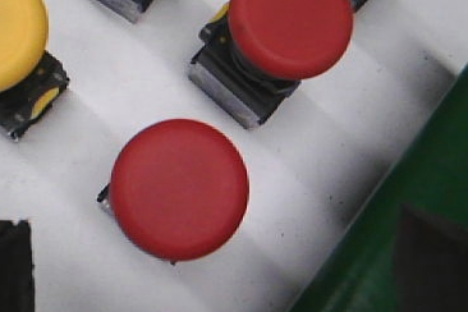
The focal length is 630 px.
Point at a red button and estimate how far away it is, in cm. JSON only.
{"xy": [179, 183], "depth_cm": 16.8}
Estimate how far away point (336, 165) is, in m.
0.256
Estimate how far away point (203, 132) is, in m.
0.172
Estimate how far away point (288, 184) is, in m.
0.250
